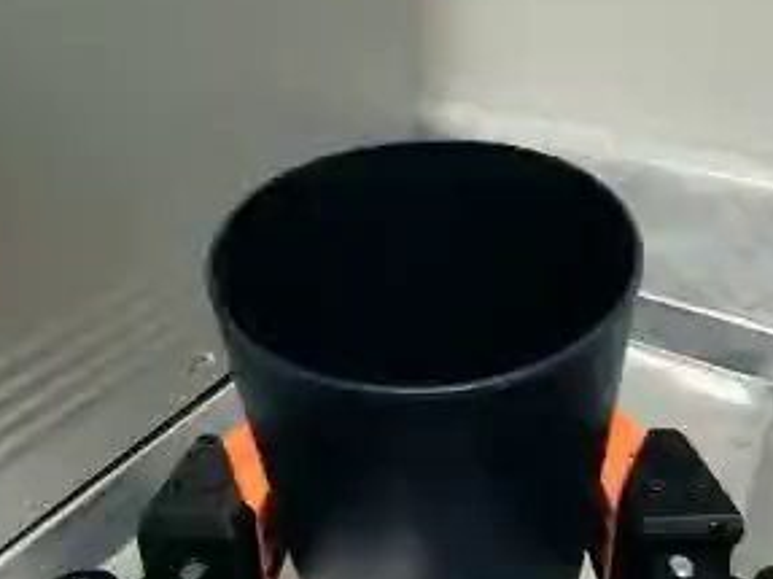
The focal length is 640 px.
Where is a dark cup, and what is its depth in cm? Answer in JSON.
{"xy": [421, 297], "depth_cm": 15.8}
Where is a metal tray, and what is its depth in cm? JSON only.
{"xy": [720, 378], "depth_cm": 33.0}
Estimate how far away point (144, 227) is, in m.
0.229
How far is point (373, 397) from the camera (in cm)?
8.8
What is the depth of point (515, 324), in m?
0.154
